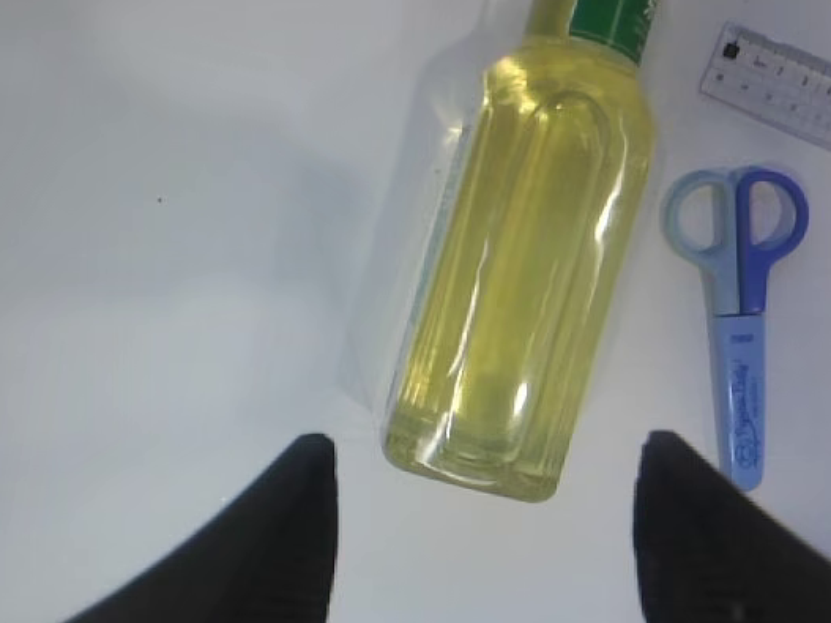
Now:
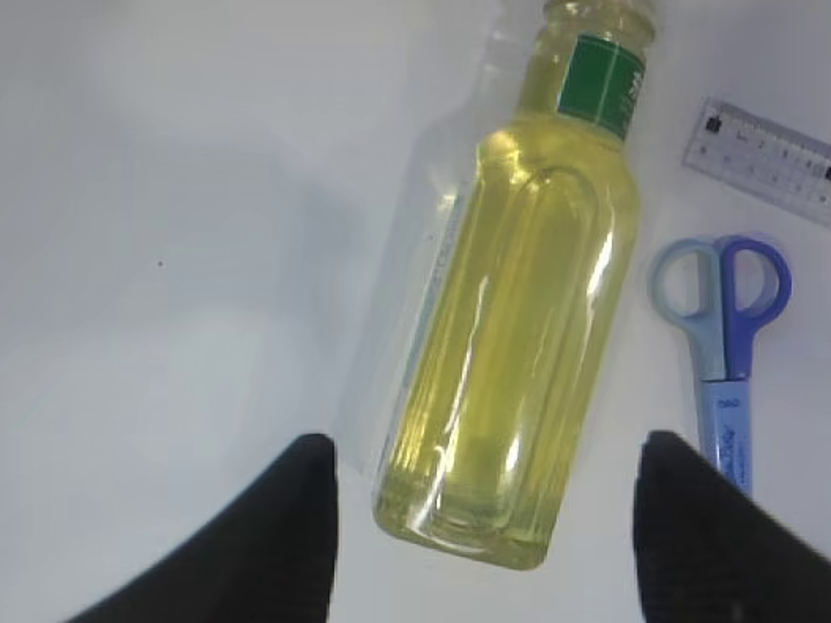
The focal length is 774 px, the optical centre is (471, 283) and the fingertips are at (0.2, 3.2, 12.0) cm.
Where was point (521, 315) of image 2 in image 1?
[530, 248]
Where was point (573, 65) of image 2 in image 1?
out of view
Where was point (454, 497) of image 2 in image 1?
[463, 432]
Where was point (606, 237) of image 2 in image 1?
[618, 166]
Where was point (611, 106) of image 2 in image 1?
[624, 28]
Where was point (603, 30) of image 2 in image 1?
out of view
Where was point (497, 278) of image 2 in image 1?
[505, 210]
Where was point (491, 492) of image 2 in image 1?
[500, 428]
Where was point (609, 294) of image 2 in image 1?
[621, 225]
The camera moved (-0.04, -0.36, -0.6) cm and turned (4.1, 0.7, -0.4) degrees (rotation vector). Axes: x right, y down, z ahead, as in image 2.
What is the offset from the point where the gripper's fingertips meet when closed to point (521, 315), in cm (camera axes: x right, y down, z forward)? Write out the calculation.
Same point in image 1: (530, 248)
Lens distortion: small
With the camera's turn undone = (530, 248) rotated by (-4.1, -0.7, 0.4) degrees = (521, 304)
Disparity in y = 304 - 315 = -11 px
Pixels from centre = 304 - 283 = 21 px
Depth = (focal length × move down - pixels from centre × move ahead) / disparity = (774 × (-0.36) - 21 × (-0.6)) / (-11) = (-278.64 - (-12.6)) / (-11) = -266.04 / (-11) = 24.2 cm
Right of the camera = (x - centre x) × depth / focal length = (521 - 471) × 24.2 / 774 = 1.6 cm
Down from the camera = (y - centre y) × depth / focal length = (315 - 283) × 24.2 / 774 = 1.0 cm
From the fingertips = (right, down, depth) - fingertips = (1.6, 1.0, 24.2) - (0.2, 3.2, 12.0) = (1.4, -2.2, 12.2) cm
Between the fingers? no
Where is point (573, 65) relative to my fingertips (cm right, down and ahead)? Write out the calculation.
Same point in image 1: out of view, so can't triangulate
Estimated depth ≈ 25.7 cm
Right of the camera = (x - centre x) × depth / focal length = (573 - 471) × 25.7 / 774 = 3.4 cm
Down from the camera = (y - centre y) × depth / focal length = (65 - 283) × 25.7 / 774 = -7.2 cm
From the fingertips = (right, down, depth) - fingertips = (3.4, -7.2, 25.7) - (0.2, 3.2, 12.0) = (3.2, -10.4, 13.7) cm
Between the fingers? no
